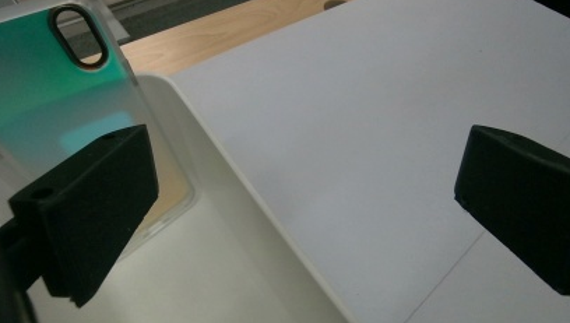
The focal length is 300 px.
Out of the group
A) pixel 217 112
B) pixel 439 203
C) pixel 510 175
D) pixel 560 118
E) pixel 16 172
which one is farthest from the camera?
pixel 560 118

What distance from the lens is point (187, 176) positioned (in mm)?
226

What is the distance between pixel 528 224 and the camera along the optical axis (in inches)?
2.73

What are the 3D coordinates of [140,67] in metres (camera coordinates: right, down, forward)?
(-0.162, -0.105, 0.338)

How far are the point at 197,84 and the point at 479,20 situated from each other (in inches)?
15.49

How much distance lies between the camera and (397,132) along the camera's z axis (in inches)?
11.51

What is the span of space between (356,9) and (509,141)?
389mm

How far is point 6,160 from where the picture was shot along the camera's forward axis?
150 millimetres

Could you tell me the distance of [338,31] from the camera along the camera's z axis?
374 mm

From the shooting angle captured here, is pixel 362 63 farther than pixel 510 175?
Yes

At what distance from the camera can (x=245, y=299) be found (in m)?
0.199

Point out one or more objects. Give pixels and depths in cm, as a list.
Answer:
- phone case (46, 98): 15.1 cm

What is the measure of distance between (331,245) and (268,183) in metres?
0.069

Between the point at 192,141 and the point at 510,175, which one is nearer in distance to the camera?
the point at 510,175

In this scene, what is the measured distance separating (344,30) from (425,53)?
102 mm

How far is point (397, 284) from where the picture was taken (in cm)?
21.4

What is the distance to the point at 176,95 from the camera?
17.3 centimetres

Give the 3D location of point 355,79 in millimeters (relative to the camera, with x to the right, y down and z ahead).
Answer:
(77, -90, 329)
